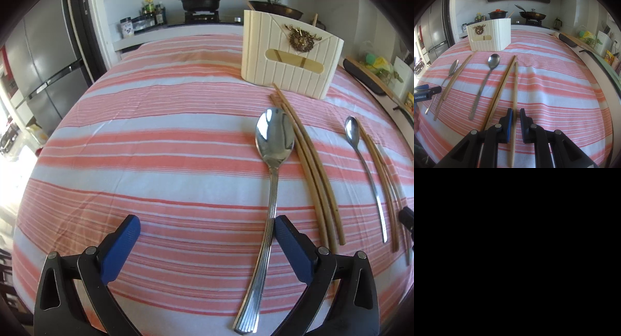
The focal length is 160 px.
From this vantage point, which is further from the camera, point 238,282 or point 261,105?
point 261,105

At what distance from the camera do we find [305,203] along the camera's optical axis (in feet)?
0.376

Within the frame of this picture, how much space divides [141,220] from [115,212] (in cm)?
2.7

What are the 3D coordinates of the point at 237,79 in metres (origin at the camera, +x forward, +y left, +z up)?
(0.230, -0.053, 0.151)

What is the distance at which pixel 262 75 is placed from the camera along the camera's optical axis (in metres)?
0.205

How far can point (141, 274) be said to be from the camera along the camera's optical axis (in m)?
0.090

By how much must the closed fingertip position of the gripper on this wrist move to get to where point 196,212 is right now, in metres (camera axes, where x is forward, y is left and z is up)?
(-0.014, 0.007, 0.004)

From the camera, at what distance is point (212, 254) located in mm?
99

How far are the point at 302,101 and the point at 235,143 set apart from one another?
15.0 cm

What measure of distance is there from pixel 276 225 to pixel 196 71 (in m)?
0.269

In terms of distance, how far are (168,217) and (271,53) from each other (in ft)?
0.810

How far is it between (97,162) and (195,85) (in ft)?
0.574

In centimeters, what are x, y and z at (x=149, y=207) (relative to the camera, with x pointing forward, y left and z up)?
(11.9, 4.5, -2.9)

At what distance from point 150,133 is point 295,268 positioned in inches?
6.92

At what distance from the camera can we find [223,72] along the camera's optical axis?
0.793 feet

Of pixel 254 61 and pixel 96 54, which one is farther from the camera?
pixel 96 54

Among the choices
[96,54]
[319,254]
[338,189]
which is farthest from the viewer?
[96,54]

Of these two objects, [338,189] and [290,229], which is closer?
[290,229]

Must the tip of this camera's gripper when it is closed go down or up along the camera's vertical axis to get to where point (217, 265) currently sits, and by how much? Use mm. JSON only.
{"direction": "down", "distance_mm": 29}

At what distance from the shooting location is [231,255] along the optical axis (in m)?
0.098

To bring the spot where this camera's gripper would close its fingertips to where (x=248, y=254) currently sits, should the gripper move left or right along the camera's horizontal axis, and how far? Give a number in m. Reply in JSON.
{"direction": "right", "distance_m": 0.030}

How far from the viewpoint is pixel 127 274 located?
8.9 centimetres

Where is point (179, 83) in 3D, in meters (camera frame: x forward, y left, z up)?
(0.224, 0.042, 0.139)

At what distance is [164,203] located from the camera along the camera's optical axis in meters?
0.121

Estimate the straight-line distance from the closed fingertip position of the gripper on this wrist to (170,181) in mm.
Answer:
39

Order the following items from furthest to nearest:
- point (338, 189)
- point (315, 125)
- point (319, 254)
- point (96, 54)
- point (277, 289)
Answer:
point (96, 54), point (315, 125), point (338, 189), point (277, 289), point (319, 254)

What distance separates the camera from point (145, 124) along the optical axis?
0.569 feet
